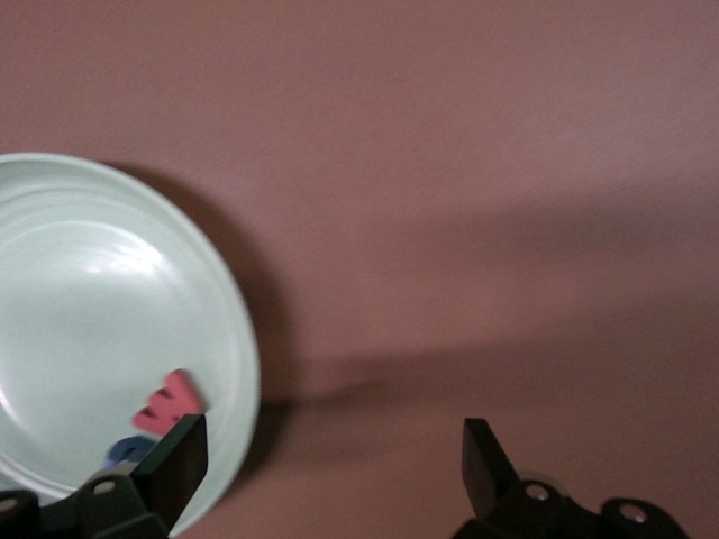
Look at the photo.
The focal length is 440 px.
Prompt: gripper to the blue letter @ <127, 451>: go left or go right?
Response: left

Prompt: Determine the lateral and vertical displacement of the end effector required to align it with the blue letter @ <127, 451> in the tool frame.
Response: left by 11.3 cm; down by 3.6 cm

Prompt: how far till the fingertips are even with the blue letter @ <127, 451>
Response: 5.8 cm

